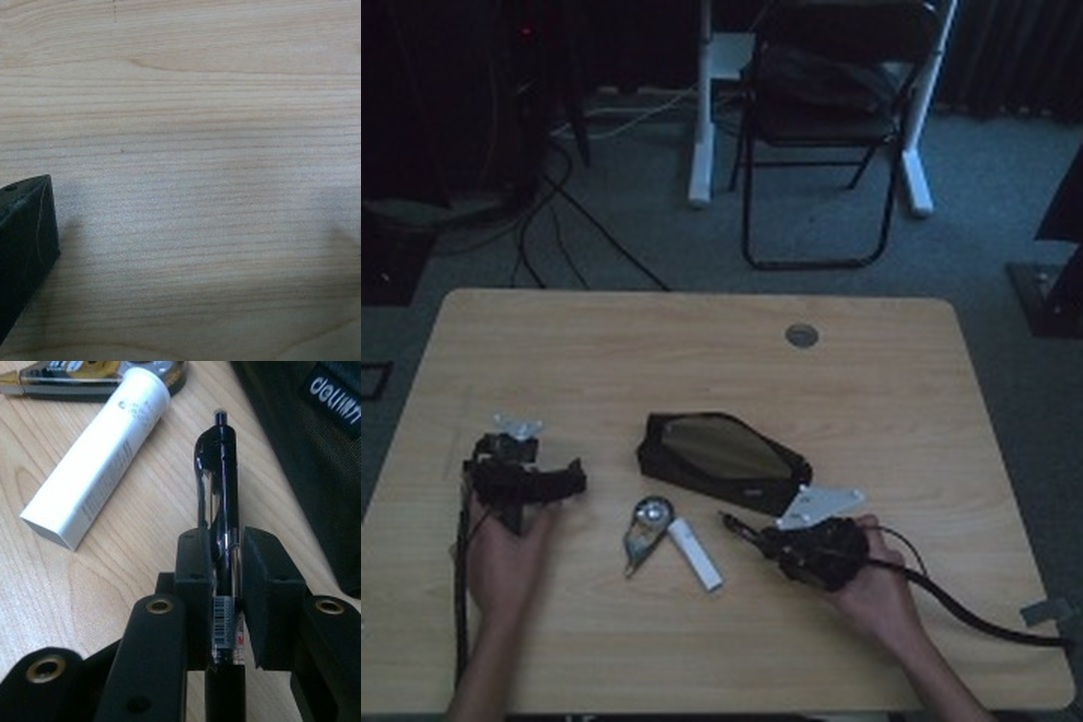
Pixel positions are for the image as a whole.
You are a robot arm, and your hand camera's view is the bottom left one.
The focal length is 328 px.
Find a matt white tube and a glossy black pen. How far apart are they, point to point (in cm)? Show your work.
Matt white tube: pixel (101, 455), depth ≈ 13.9 cm
Glossy black pen: pixel (217, 474), depth ≈ 11.2 cm
Offset in the image plane ≈ 4.9 cm
Depth offset = 13.9 - 11.2 = 2.7 cm
Distance = √(offset in the image plane² + depth offset²) = √(4.9² + 2.7²) = 5.6 cm
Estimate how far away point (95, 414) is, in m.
0.178
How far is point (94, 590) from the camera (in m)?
0.134
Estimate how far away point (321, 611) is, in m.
0.071
